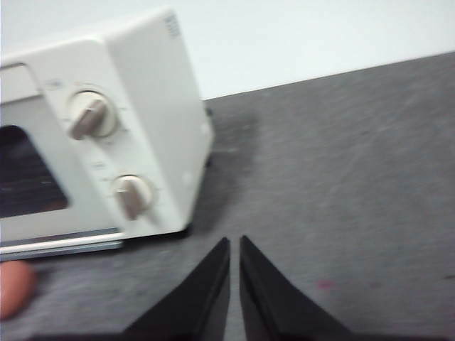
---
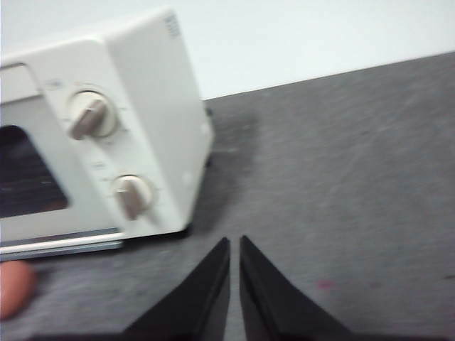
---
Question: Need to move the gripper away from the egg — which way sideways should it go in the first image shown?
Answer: right

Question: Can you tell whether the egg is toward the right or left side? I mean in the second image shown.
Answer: left

